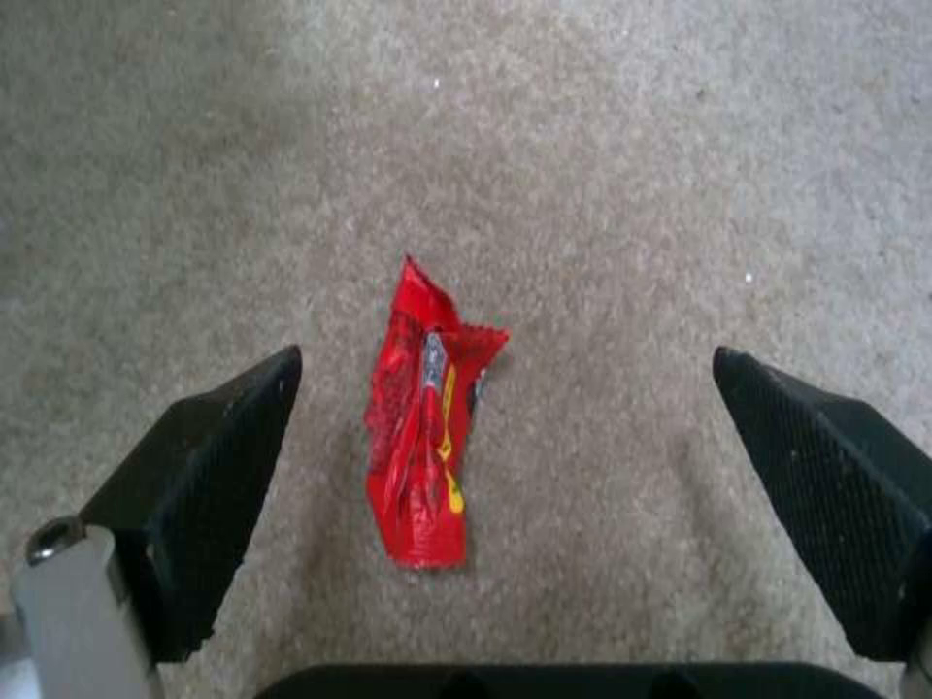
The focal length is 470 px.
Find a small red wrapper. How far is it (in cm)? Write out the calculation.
Pixel: (432, 360)
Edges: (369, 404), (470, 424)
Size in pixels = sqrt((470 - 369)^2 + (424 - 404)^2) = 103 px
True size ≈ 3.2 cm
Distance = focal length * true size / size in pixels = 470 * 3.2 / 103 = 14.6 cm
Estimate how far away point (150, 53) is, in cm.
18.2
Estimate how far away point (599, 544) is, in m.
0.142
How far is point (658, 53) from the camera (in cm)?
25.4
